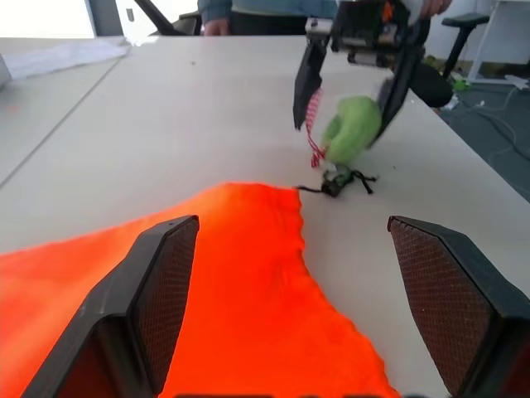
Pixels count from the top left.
The distance between the lens and the orange cloth is fourteen centimetres.
The maximum extent of the green pom-pom is roughly five centimetres.
To grasp the green pom-pom, the gripper must open about three centimetres.
Measured from the camera, the green pom-pom is twenty-three centimetres away.
